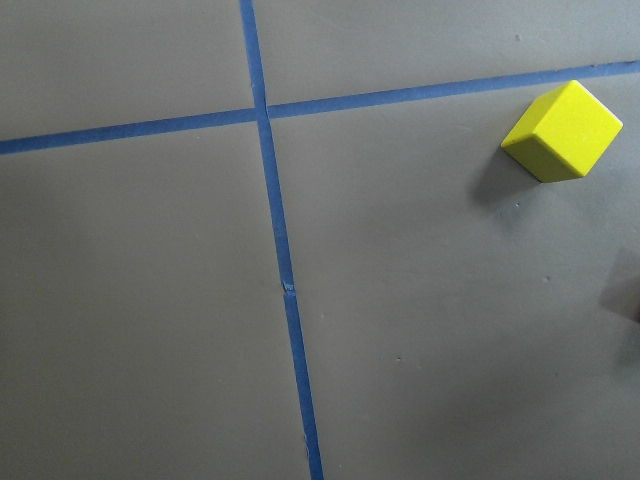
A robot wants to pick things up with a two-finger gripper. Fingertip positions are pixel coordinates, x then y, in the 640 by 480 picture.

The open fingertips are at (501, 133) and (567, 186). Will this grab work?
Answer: Yes

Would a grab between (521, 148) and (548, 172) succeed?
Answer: No

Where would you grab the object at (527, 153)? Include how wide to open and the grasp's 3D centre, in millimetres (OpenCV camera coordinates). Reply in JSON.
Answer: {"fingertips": [[499, 124], [581, 182]], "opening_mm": 77, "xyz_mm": [165, -67, 348]}

